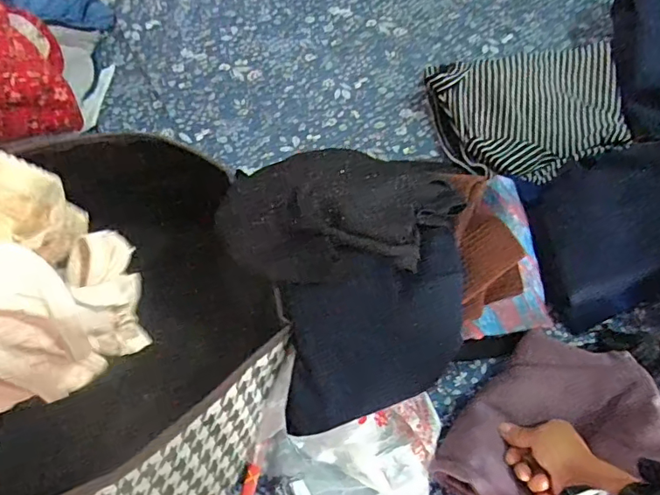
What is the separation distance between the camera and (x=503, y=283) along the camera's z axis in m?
0.587

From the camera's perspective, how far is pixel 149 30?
100.9 cm

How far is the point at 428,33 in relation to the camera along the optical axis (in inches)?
38.85

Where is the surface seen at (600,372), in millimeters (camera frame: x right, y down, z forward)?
(302, 139, 532)

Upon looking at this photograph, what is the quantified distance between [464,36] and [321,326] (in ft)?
2.402

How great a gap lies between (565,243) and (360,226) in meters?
0.316

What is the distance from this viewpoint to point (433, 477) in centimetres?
55.4

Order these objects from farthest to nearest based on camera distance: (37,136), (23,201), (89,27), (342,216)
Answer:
1. (89,27)
2. (37,136)
3. (342,216)
4. (23,201)

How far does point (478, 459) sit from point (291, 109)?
0.637 m

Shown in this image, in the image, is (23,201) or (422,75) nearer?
(23,201)

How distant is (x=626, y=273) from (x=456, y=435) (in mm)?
320

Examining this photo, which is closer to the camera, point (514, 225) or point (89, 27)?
point (514, 225)

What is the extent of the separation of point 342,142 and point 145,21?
0.465 m

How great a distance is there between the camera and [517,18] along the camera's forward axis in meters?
0.989

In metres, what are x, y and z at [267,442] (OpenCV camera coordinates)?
(-0.069, 0.220, 0.567)

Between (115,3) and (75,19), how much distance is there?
0.446 feet

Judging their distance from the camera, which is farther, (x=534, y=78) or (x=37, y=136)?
(x=534, y=78)

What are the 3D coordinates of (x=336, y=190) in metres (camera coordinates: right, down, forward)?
(0.009, -0.052, 0.487)

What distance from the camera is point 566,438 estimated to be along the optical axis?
485 millimetres

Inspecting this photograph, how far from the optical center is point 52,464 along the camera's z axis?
2.034 feet

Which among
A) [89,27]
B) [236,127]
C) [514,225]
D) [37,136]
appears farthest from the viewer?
[89,27]

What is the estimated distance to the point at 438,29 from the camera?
3.260ft

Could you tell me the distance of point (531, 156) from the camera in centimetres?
76.7
